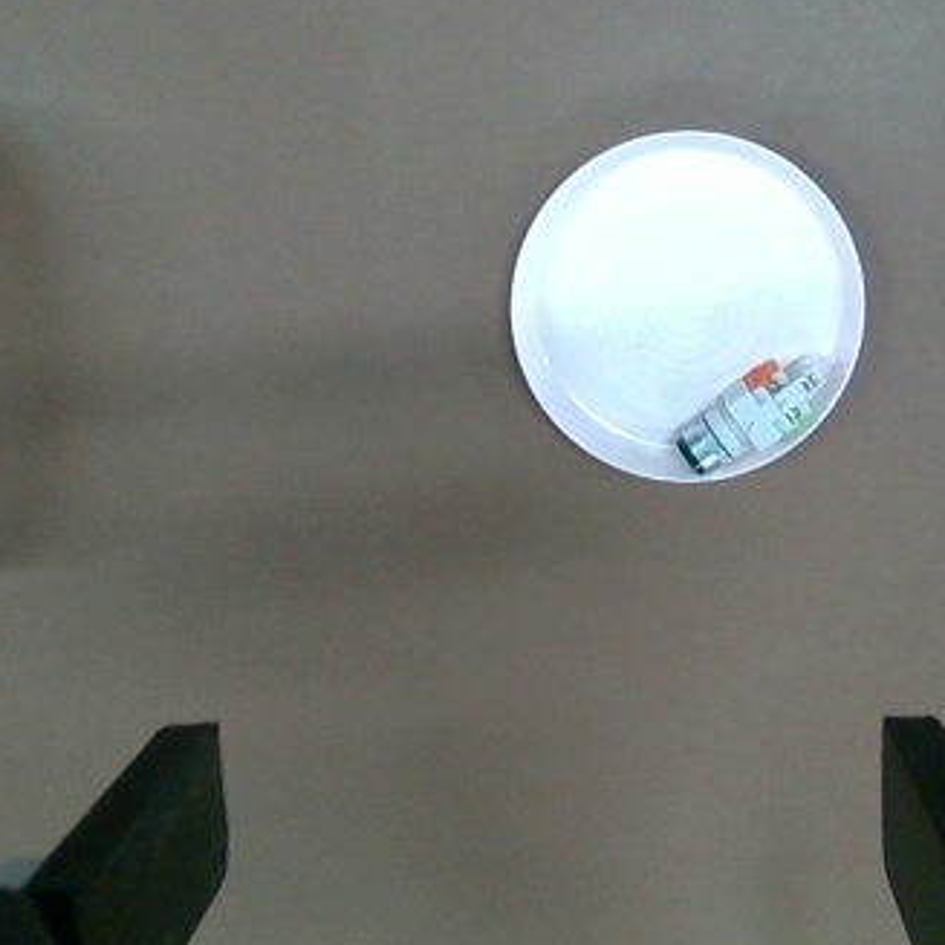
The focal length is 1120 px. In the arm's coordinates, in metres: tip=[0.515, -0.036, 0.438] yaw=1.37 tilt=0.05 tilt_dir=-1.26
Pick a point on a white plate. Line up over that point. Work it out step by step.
White plate: at (651, 287)
Going straight down, the gripper lands at: (632, 331)
Error right in the picture ≈ 0.011 m
Error up in the picture ≈ 0.024 m
Picture right, in the arm's axes = (cos(yaw), sin(yaw)) = (cos(1.37), sin(1.37)) = (0.199, 0.980)
Picture up, in the arm's axes = (-sin(yaw), cos(yaw)) = (-0.980, 0.199)
Move = error right × picture right + error up × picture up = 0.011 × (0.199, 0.980) + 0.024 × (-0.980, 0.199) = (-0.021, 0.016) m
New position = tip + move = (0.515, -0.036) + (-0.021, 0.016) = (0.494, -0.020) m
Distance to move = √((-0.021)² + 0.016²) = 0.026 m
Lined up already (within 0.02 m)? 0.026 ≥ 0.02, so no
